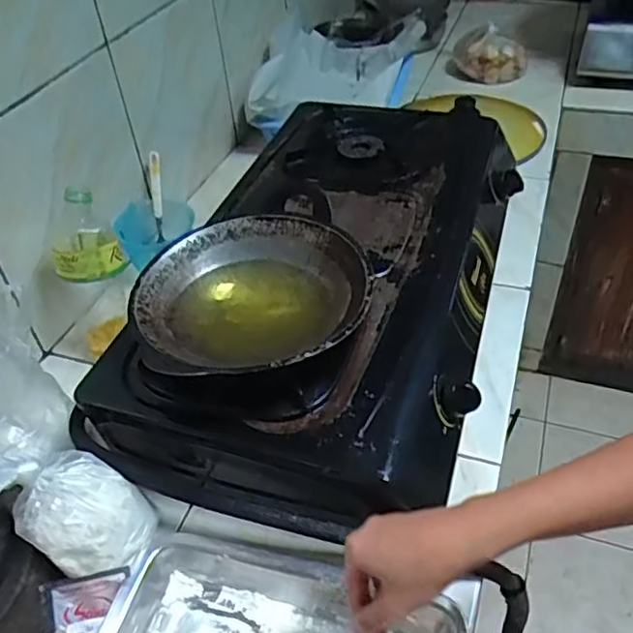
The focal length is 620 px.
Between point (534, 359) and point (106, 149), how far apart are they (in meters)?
1.271

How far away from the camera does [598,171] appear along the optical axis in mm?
1321

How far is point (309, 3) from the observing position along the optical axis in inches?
52.69

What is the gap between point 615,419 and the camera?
5.143ft

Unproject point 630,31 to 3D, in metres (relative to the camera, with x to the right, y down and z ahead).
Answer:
(0.628, -0.570, 1.245)

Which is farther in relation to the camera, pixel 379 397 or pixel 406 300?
pixel 406 300

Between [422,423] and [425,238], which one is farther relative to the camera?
[425,238]

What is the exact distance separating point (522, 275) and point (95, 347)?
58.7 centimetres

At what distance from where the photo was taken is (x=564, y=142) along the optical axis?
126.7 cm

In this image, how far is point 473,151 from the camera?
993mm

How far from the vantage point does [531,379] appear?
67.16 inches

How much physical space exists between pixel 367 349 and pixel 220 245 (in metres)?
0.204

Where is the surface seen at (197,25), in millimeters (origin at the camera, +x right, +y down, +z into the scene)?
(-191, -468, 1003)

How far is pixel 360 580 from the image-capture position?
0.443 meters

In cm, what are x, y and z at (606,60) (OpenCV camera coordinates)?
(58.4, -51.6, 125.5)

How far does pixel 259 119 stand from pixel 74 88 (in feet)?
1.366

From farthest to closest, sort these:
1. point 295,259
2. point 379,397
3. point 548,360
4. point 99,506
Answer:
1. point 548,360
2. point 295,259
3. point 379,397
4. point 99,506

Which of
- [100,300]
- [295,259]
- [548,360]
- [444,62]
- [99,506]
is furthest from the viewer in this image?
[548,360]

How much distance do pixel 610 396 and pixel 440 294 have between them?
3.707ft

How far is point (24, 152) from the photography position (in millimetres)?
716

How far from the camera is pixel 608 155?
1285 mm

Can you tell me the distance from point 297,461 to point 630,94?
110.7cm

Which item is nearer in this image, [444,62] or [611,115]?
[611,115]
